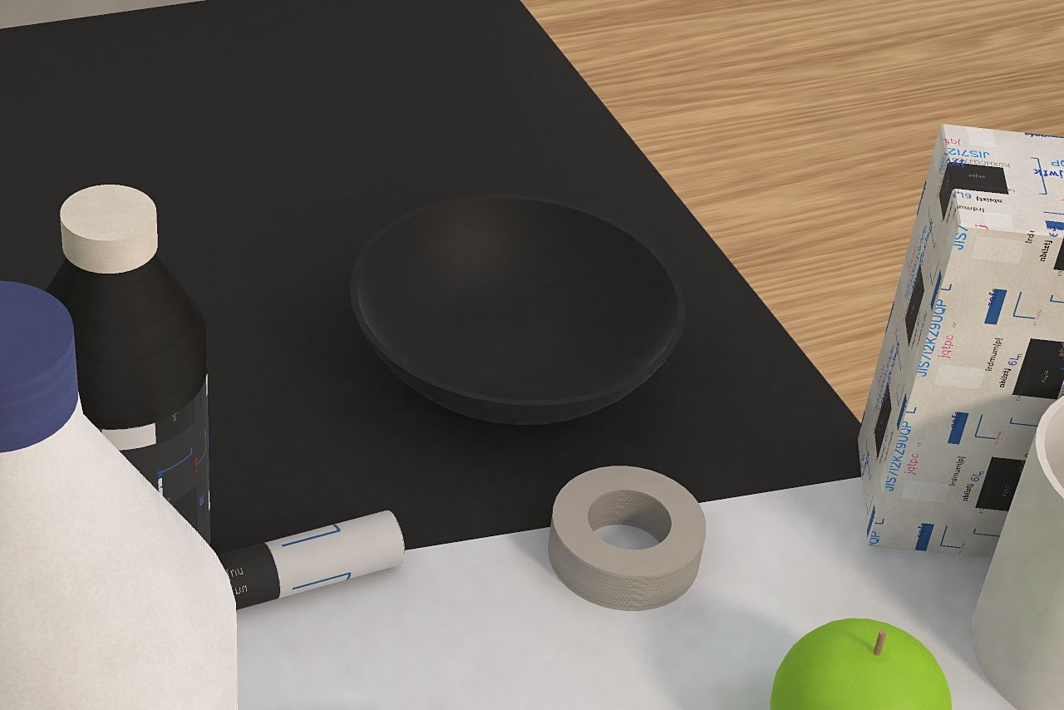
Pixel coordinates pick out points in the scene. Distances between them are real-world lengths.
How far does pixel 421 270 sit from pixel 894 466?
0.227 meters

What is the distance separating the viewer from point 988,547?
778 millimetres

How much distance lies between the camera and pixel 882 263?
2005 mm

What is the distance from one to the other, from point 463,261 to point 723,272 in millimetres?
124

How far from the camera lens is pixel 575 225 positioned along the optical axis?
871 millimetres

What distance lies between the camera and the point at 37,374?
352mm

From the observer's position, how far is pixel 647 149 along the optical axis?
6.967 ft

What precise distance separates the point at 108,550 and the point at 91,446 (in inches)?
0.79

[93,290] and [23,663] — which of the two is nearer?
[23,663]

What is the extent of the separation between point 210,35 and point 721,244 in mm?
1046

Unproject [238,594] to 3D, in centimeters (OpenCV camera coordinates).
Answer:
(-10.5, 8.6, 71.4)

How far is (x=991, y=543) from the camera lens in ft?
2.547

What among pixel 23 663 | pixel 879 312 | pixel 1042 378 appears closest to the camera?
pixel 23 663

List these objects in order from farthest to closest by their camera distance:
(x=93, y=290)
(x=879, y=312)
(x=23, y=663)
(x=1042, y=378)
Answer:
(x=879, y=312) → (x=1042, y=378) → (x=93, y=290) → (x=23, y=663)

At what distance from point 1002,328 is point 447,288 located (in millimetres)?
258

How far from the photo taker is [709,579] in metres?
0.760

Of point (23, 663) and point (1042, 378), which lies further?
point (1042, 378)

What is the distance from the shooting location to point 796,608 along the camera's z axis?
753 millimetres

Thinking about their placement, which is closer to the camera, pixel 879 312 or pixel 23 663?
pixel 23 663

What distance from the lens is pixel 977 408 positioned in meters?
0.733

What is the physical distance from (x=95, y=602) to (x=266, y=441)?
42.1 cm

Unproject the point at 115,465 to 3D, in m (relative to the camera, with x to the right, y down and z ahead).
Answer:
(-0.081, 0.021, 0.386)

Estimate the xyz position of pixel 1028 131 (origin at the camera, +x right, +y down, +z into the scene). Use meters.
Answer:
(0.553, -0.248, 2.218)
